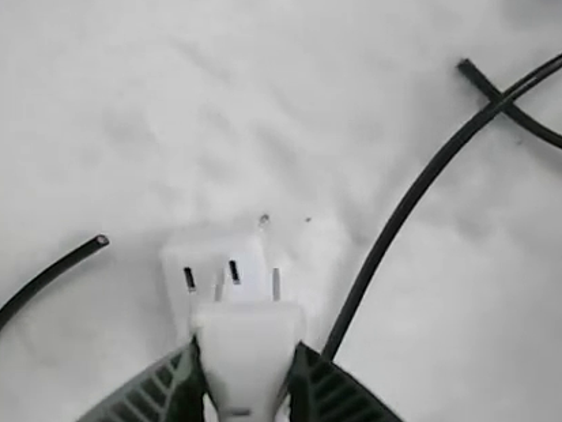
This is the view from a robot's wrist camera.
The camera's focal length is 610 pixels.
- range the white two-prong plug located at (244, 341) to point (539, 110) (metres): 0.116
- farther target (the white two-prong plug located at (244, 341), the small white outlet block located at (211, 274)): small white outlet block
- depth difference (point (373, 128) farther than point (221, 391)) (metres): 0.063
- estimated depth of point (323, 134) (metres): 0.184
